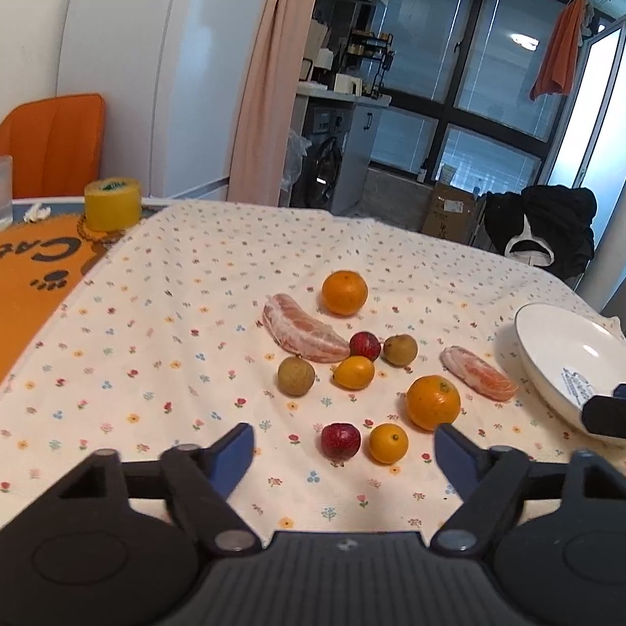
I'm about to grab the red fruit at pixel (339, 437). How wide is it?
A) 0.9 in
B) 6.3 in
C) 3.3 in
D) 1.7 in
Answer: A
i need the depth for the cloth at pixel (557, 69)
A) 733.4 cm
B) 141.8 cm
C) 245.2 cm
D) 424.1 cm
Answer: B
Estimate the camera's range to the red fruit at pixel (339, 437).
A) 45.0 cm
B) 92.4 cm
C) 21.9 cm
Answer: C
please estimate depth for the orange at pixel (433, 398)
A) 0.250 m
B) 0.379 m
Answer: A
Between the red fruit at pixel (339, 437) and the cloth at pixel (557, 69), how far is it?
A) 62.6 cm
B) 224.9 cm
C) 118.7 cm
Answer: B
